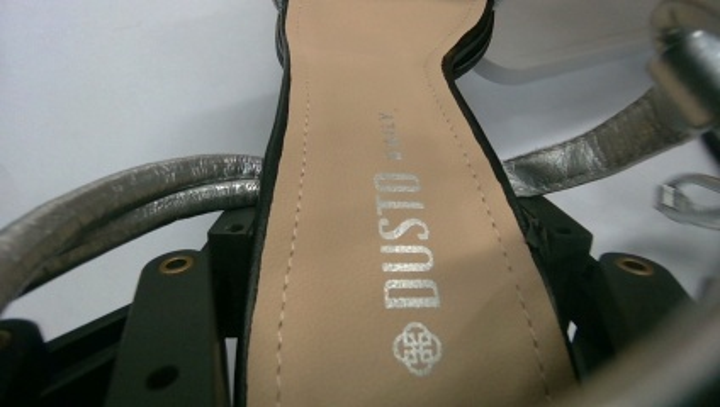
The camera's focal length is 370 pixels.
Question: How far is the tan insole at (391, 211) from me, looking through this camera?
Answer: 7.4cm

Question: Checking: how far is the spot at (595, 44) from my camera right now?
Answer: 23.4cm

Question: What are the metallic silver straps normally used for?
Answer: They normally hold the shoe securely on the wearer's foot.

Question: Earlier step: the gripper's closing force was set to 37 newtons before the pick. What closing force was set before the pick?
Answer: 37 newtons

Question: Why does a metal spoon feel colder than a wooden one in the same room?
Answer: Metal conducts heat away from your hand faster than wood does.

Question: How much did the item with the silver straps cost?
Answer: The photo doesn't show a price, so I can't tell what it cost.

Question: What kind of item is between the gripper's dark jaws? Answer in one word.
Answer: Sandal

